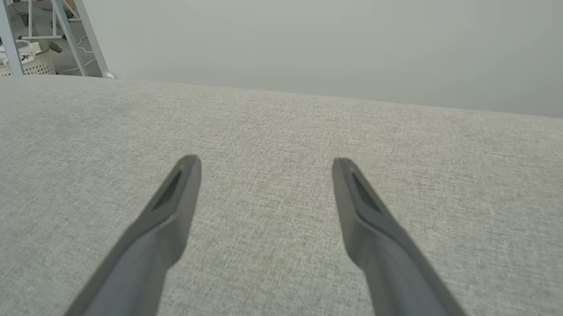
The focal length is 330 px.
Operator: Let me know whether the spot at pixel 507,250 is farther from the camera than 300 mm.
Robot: No.
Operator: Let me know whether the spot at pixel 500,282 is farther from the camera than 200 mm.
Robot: No.
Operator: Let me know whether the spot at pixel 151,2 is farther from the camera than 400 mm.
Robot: Yes.
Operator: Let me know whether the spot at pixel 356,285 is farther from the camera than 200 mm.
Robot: No.
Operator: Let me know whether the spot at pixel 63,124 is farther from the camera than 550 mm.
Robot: No.
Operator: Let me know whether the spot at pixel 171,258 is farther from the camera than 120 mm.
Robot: No.
